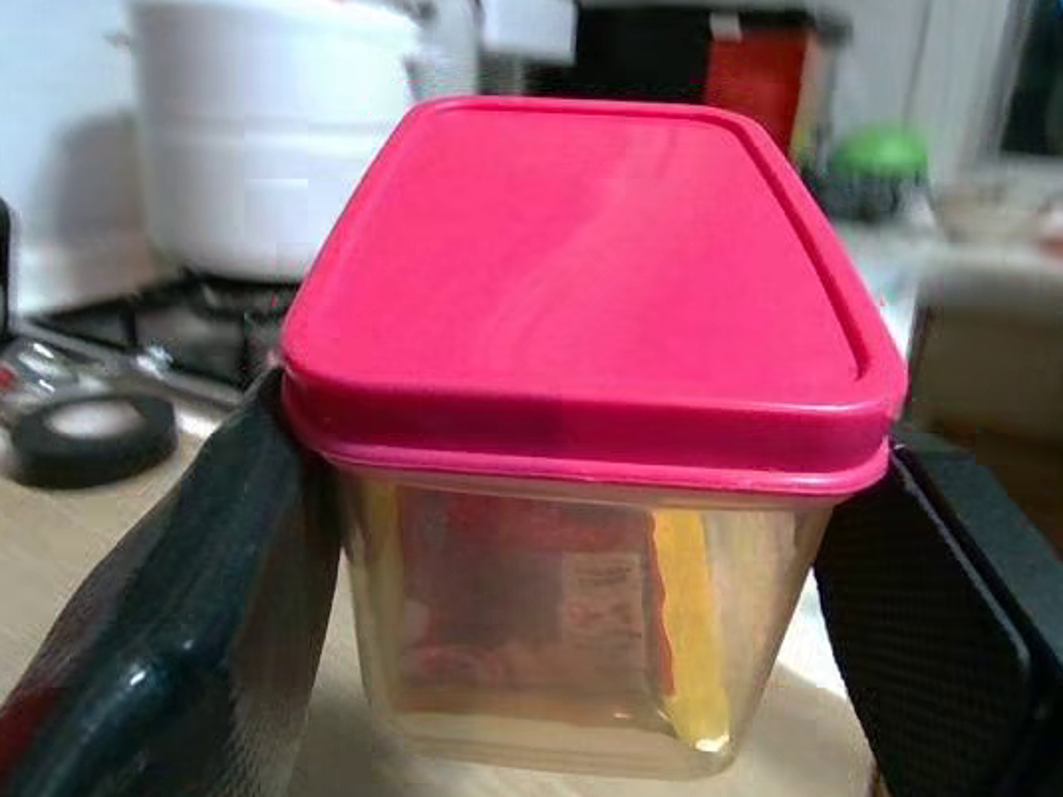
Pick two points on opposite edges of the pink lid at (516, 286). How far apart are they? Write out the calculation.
Real size ≈ 5.8 cm
Edge pixels: (310, 274), (875, 308)
Size in the image = sqrt((875 - 310)^2 + (308 - 274)^2) = 566 px
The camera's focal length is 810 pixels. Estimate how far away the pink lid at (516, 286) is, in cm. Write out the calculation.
Distance = focal length * real size / size in the image = 810 * 5.8 / 566 = 8.3 cm
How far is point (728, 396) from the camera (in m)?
0.067
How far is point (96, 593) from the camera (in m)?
0.060
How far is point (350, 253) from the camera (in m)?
0.090
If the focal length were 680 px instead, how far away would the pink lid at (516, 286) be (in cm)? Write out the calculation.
Distance = focal length * real size / size in the image = 680 * 5.8 / 566 = 7.0 cm
